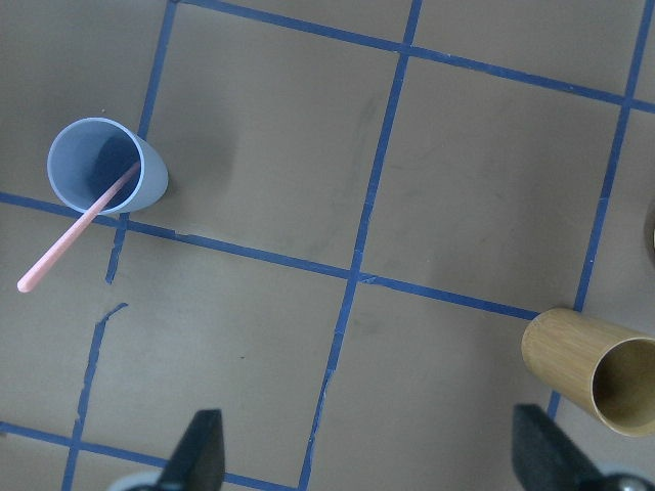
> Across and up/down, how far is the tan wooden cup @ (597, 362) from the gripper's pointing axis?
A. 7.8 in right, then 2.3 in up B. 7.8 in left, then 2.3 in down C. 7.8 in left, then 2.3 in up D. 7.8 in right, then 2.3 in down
D
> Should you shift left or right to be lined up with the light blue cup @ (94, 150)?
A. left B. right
A
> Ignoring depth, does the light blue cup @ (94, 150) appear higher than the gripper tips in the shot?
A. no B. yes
B
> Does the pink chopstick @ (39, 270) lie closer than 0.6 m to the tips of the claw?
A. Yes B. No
A
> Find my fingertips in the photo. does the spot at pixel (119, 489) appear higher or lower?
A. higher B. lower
B
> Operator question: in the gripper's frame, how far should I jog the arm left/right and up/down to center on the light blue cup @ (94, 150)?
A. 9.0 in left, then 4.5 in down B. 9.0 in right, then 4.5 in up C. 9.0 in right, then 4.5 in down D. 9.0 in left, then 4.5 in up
D
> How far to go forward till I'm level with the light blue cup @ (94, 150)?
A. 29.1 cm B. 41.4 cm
A
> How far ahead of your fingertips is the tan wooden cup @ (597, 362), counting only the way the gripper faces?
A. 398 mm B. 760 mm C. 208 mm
C
